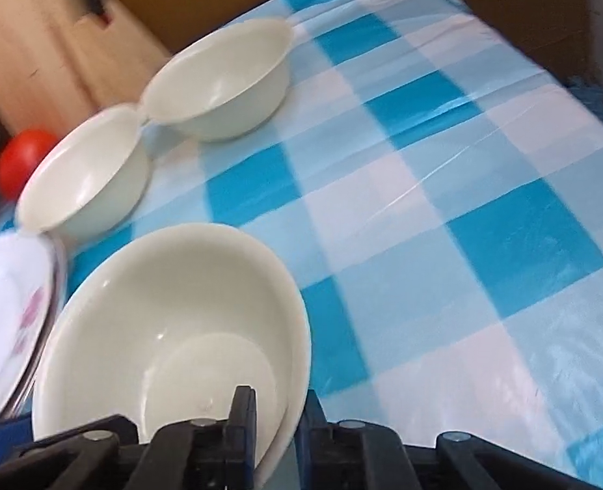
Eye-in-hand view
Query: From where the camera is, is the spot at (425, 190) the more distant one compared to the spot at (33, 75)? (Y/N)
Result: N.
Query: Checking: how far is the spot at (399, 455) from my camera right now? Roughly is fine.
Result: 3 inches.
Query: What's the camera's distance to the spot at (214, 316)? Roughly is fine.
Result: 7 inches.
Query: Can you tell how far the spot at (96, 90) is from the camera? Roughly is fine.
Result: 14 inches.
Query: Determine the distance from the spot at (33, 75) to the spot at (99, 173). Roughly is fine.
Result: 5 inches.
